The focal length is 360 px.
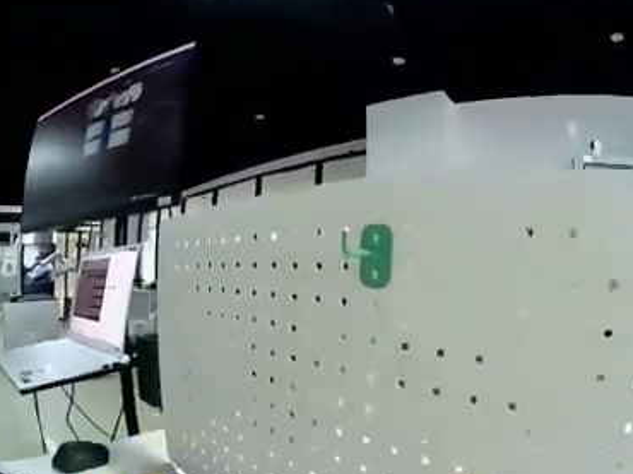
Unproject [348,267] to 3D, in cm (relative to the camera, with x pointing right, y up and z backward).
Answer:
(2.4, -2.3, -26.8)

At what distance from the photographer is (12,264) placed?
4.21 meters

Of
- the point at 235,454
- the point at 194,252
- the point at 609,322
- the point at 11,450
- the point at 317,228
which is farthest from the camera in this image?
the point at 11,450

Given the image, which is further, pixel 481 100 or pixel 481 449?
pixel 481 100

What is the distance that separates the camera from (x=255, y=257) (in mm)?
332

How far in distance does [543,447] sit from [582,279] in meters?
0.10

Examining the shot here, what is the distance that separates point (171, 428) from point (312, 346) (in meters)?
0.31

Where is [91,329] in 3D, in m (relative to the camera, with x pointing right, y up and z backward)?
(-0.549, -0.199, -0.738)

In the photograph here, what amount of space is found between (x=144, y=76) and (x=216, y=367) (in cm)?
64.7

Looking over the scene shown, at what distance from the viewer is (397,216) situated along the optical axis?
242 millimetres

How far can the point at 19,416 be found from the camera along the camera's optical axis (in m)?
1.59

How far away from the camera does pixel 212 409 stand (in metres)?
0.36

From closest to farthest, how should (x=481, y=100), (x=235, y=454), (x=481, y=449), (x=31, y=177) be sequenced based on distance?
1. (x=481, y=449)
2. (x=235, y=454)
3. (x=31, y=177)
4. (x=481, y=100)

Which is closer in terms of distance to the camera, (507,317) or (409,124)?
(507,317)

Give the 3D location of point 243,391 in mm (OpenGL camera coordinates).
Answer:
(-72, -150, -329)

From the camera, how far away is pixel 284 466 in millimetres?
285

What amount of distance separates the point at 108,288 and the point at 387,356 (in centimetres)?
73.5

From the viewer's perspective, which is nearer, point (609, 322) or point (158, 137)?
point (609, 322)

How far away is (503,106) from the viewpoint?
2484mm

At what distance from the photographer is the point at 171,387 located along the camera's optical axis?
0.43 meters

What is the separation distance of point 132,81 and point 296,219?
0.64 m

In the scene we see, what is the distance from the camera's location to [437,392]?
0.684 feet

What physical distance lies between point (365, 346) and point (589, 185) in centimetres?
18.5
